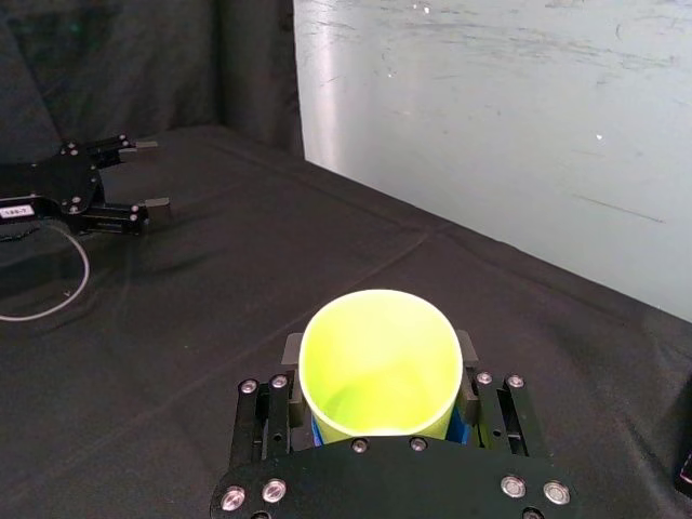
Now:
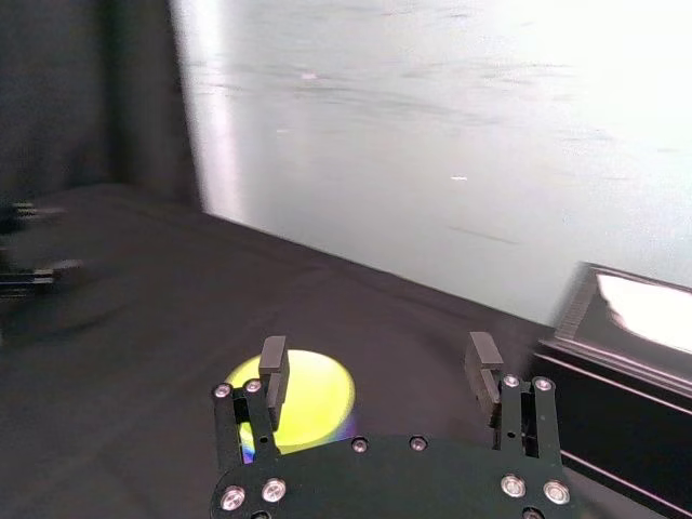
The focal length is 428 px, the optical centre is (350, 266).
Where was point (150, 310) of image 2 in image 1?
[239, 259]
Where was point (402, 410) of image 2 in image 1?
hidden
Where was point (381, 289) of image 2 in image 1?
[495, 262]
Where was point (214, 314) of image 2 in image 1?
[304, 270]
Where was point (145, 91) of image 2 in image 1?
[253, 28]
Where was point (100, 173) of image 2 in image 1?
[204, 114]
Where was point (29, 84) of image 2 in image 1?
[144, 19]
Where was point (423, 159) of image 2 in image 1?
[557, 112]
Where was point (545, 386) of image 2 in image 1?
on the gripper
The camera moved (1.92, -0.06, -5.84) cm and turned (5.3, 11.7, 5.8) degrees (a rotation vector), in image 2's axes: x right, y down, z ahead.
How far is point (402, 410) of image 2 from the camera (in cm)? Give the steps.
Same point in image 1: hidden, so can't triangulate
Depth ≈ 33.8 cm
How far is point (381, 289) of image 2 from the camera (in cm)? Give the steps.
Same point in image 1: (495, 262)
Lens distortion: small
Corrected for the turn = (495, 262) rotated by (-5.3, -11.7, -5.8) degrees = (404, 291)
Parallax in x = 404 − 381 = 23 px
Pixels from centre = 404 − 350 = 54 px
Depth = (focal length × move right − pixels from centre × move ahead) / parallax = (428 × 1.92 − 54 × (-5.84)) / 23 = (821.76 − (-315.36)) / 23 = 1137.12 / 23 = 49.4 cm
